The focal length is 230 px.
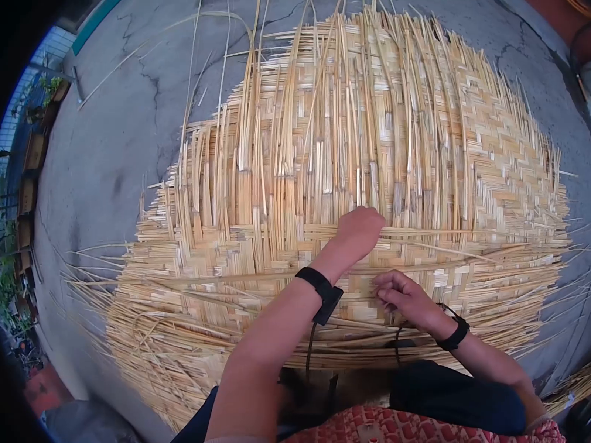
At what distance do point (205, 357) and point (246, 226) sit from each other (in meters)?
0.426

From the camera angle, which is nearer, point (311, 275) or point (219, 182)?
point (311, 275)

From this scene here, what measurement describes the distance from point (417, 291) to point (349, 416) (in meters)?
0.230

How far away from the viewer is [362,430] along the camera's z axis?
166 mm

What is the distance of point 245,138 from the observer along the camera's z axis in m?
0.482

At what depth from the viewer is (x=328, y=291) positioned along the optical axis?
1.079 ft

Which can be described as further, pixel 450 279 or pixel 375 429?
pixel 450 279

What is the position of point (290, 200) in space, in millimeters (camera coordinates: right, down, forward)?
(-11, -44, 475)

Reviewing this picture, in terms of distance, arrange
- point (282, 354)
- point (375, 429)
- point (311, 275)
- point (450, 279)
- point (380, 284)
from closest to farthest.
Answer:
point (375, 429), point (282, 354), point (311, 275), point (380, 284), point (450, 279)

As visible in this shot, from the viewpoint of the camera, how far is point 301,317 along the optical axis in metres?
0.282

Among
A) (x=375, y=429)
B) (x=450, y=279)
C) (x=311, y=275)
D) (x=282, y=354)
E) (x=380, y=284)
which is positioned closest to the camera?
(x=375, y=429)

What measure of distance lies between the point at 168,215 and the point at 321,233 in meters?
0.385

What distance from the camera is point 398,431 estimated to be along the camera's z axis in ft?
0.488

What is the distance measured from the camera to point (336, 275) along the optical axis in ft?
1.042

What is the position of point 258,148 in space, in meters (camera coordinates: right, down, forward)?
(-0.084, -0.157, 0.474)

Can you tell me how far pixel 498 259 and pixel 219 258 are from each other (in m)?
0.724

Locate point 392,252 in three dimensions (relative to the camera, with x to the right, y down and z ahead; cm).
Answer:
(20.9, 6.7, 46.0)

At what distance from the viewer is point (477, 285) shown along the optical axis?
0.426 m

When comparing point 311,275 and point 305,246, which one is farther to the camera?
point 305,246

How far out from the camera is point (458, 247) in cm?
42.8

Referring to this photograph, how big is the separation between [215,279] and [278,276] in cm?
15.6

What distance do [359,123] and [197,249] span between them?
18.79 inches

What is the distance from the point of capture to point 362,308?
1.579ft
